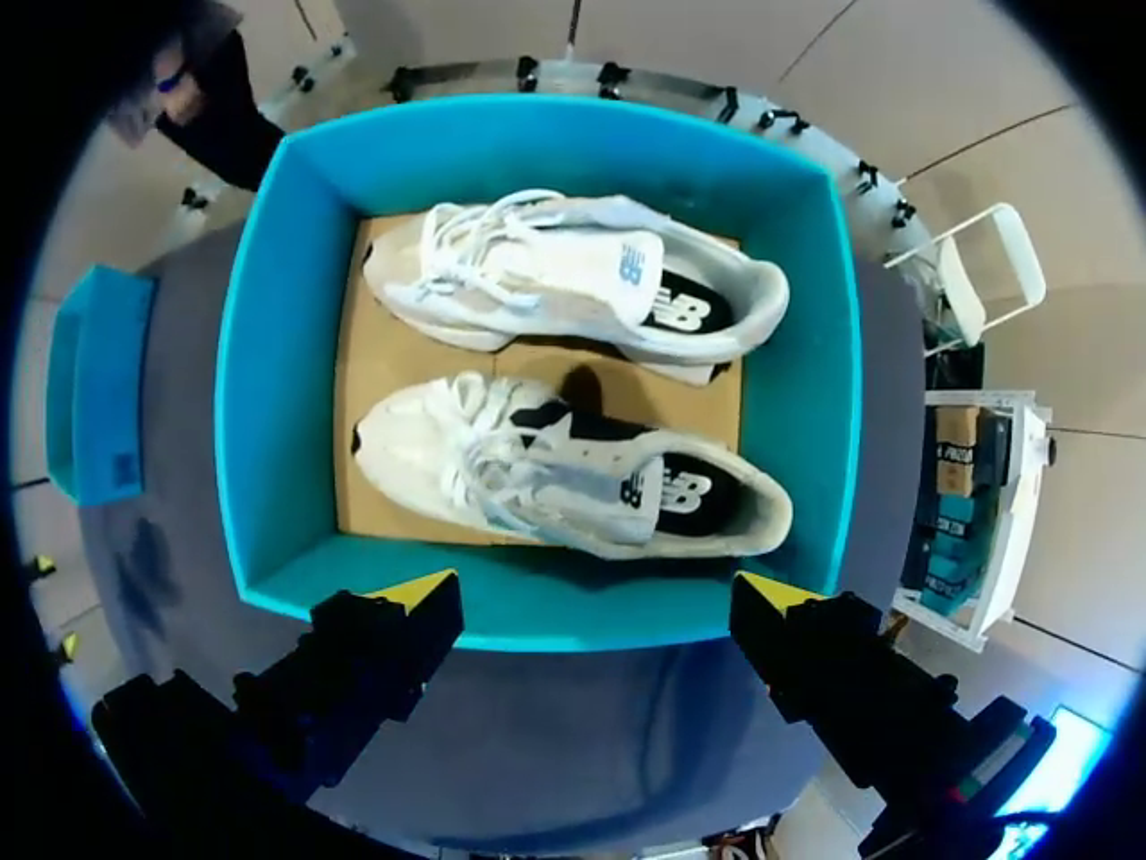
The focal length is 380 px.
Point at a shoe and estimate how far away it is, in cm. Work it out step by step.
Pixel: (471, 448)
Opposite edges: (556, 543), (586, 412)
Apparent size = √((586 - 556)² + (543 - 412)²) = 134 px
Real size ≈ 7.6 cm
Distance = focal length × real size / apparent size = 380 × 7.6 / 134 = 21.6 cm
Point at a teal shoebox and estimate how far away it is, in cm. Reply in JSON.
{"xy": [344, 171], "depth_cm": 17.4}
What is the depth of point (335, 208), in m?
0.206
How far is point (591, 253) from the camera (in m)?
0.196
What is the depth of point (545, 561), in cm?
26.8
